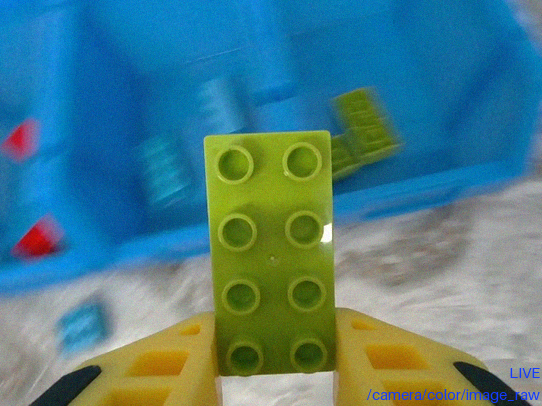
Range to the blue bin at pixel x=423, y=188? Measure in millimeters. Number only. 224
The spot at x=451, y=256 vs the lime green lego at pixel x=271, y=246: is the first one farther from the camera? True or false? true
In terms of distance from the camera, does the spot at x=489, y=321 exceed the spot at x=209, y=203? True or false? true
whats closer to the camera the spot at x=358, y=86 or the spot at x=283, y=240 spot at x=283, y=240
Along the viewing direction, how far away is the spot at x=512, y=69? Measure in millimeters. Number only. 198
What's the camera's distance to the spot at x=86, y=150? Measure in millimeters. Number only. 236
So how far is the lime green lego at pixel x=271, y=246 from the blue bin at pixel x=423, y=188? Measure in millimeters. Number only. 177
